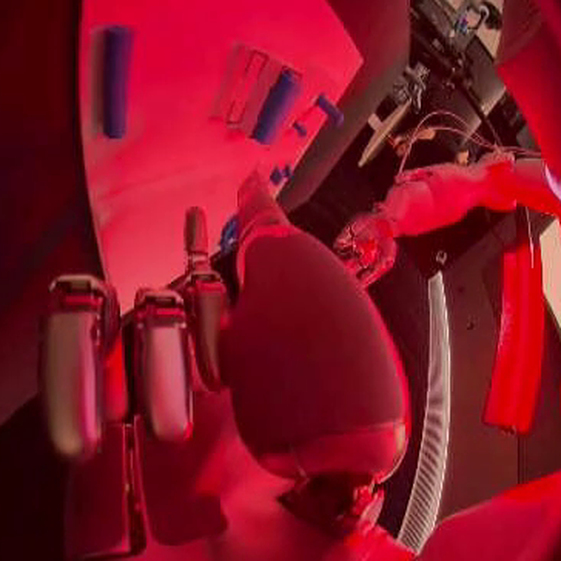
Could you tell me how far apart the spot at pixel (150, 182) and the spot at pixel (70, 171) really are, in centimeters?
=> approximately 7.3 centimeters
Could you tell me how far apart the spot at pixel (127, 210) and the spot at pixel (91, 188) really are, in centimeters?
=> approximately 4.6 centimeters
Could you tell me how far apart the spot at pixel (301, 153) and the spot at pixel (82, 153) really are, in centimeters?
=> approximately 36.9 centimeters
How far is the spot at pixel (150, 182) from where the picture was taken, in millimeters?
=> approximately 147 millimeters
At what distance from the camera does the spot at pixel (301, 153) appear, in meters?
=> approximately 0.379 meters
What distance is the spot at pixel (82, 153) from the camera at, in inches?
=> approximately 3.1 inches
